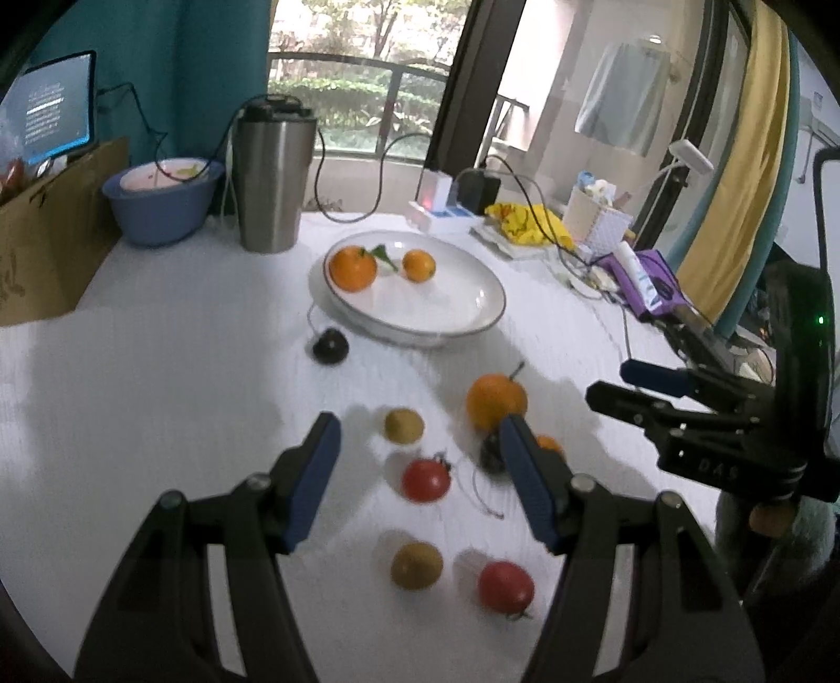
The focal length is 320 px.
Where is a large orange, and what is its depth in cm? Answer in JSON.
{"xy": [494, 397], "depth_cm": 20.1}
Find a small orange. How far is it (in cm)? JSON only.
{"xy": [354, 264], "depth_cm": 27.5}
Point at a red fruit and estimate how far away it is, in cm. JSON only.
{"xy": [505, 587], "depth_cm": 12.0}
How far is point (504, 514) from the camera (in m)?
0.175
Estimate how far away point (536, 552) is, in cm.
15.7
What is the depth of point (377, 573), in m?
0.134
